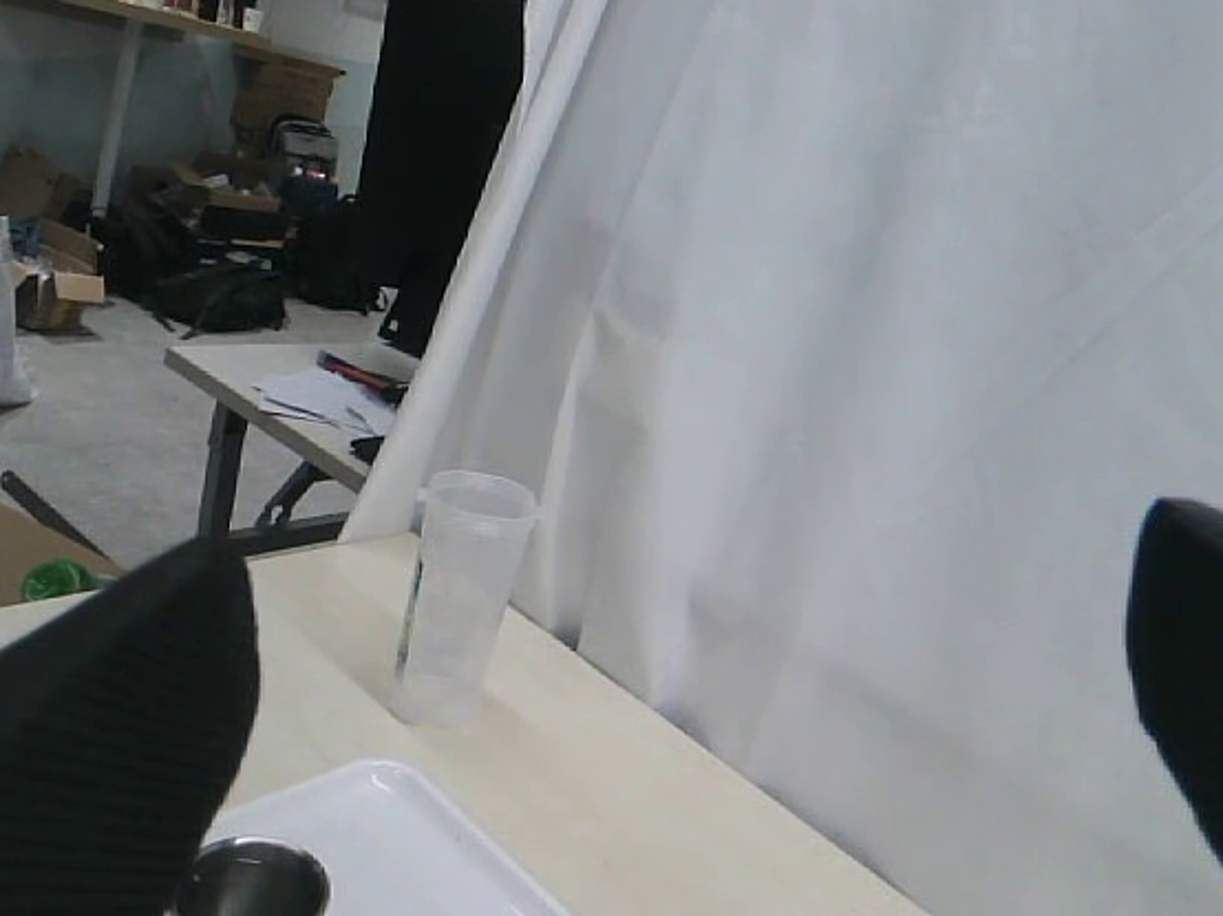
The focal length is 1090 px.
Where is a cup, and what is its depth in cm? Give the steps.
Location: (480, 517)
Opposite edges: (444, 724), (485, 475)
Span in pixels = √((485 − 444)² + (724 − 475)²) = 252 px
Physical span ≈ 18.6 cm
Distance from the camera = focal length × physical span ÷ span in pixels = 1090 × 18.6 ÷ 252 = 80.5 cm
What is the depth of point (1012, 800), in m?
0.762
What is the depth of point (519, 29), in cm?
148.0
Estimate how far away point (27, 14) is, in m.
4.190
